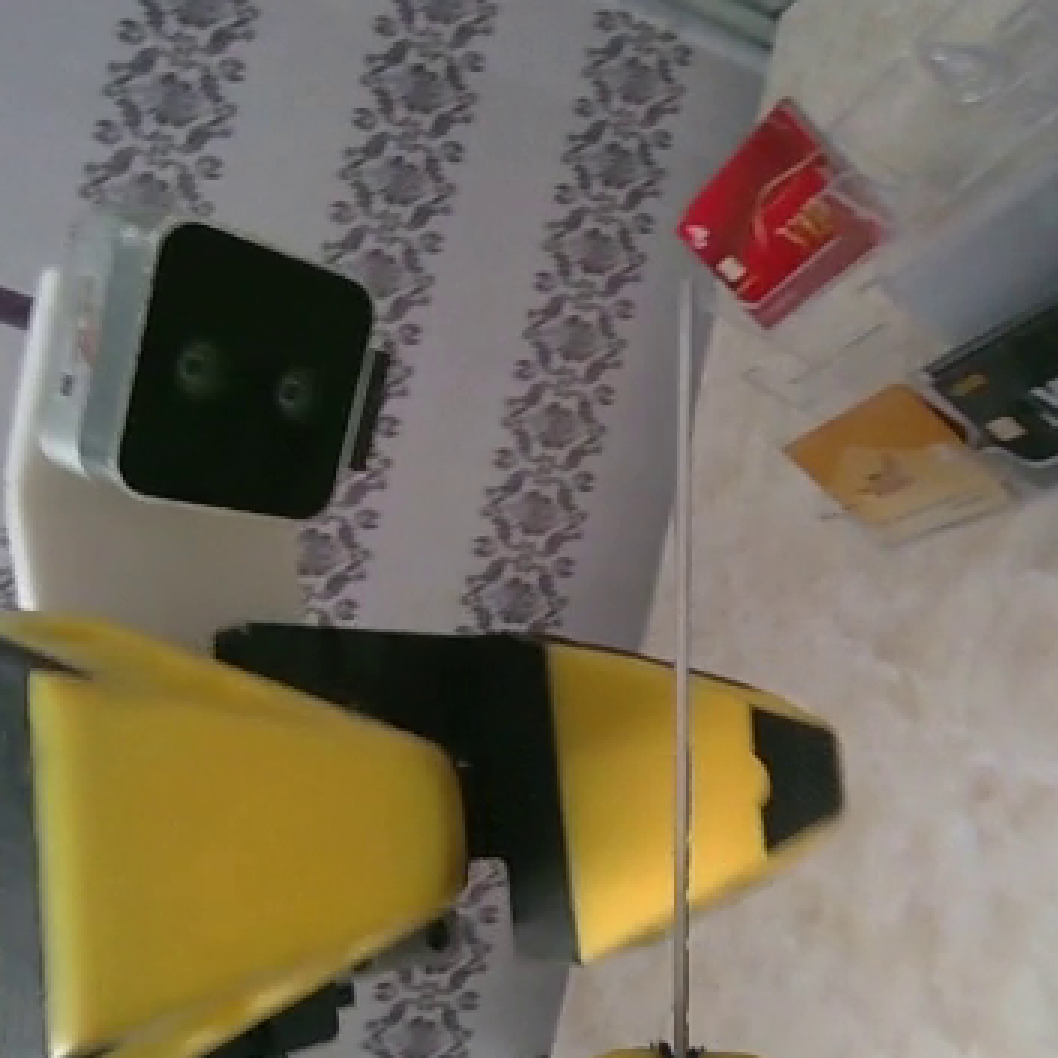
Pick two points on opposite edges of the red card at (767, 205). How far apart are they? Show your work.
Real size: about 5.5 cm
Edge pixels: (728, 162), (833, 278)
Apparent size = sqrt((833 - 728)^2 + (278 - 162)^2) = 156 px
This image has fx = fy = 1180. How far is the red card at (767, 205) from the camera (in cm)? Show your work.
Distance from the camera = focal length * real size / apparent size = 1180 * 5.5 / 156 = 41.6 cm
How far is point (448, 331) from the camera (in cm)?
74.9
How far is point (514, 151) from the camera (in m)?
0.755
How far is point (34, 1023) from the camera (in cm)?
10.3
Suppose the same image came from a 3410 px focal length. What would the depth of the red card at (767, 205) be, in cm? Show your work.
Distance from the camera = focal length * real size / apparent size = 3410 * 5.5 / 156 = 120.2 cm
